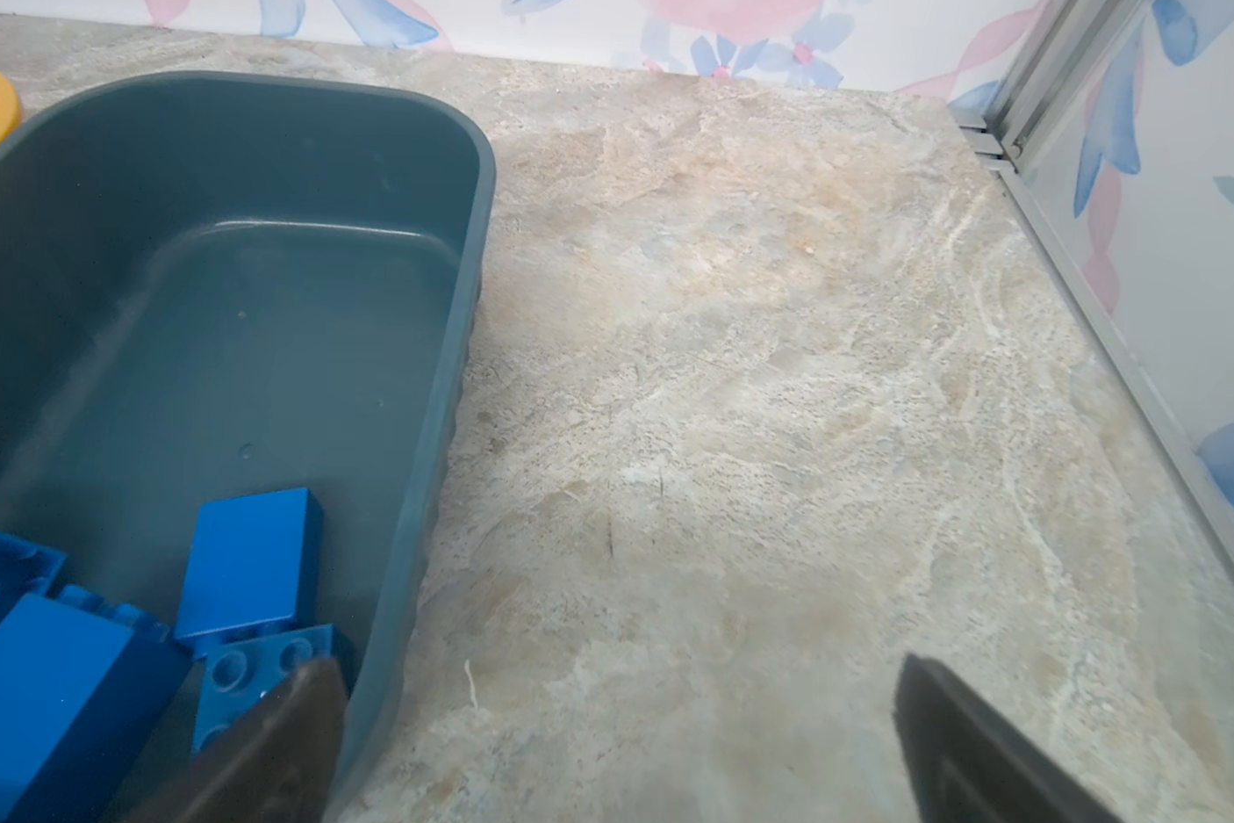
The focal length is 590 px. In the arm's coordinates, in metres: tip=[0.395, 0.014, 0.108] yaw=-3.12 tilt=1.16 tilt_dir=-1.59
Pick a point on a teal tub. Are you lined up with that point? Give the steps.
Teal tub: pixel (279, 240)
Going straight down, the gripper lands at: (584, 774)
Error right in the picture ≈ -0.144 m
Error up in the picture ≈ 0.187 m
Picture right, in the arm's axes = (cos(yaw), sin(yaw)) = (cos(-3.12), sin(-3.12)) = (-1.000, -0.022)
Picture up, in the arm's axes = (-sin(yaw), cos(yaw)) = (0.022, -1.000)
Move = error right · picture right + error up · picture up = -0.144 · (-1.000, -0.022) + 0.187 · (0.022, -1.000) = (0.148, -0.184) m
Goal = tip + move = (0.395, 0.014) + (0.148, -0.184) = (0.543, -0.170) m
Length of the move = √(0.148² + (-0.184)²) = 0.236 m
Lined up (within 0.02 m)? 0.236 ≥ 0.02, so no
